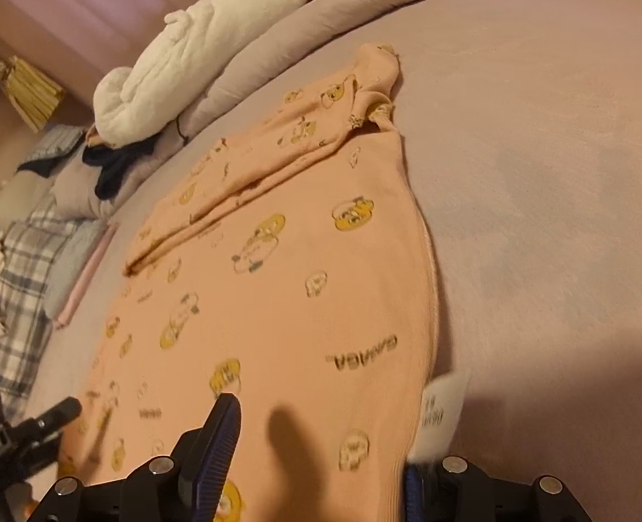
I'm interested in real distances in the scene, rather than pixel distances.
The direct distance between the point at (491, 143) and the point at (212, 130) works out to 51.7 centimetres.
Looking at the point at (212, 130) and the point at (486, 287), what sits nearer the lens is the point at (486, 287).
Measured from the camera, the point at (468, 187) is 13.2 centimetres away.
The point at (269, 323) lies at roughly 15.2 centimetres from the camera.
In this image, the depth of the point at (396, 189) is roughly 14.7 centimetres.
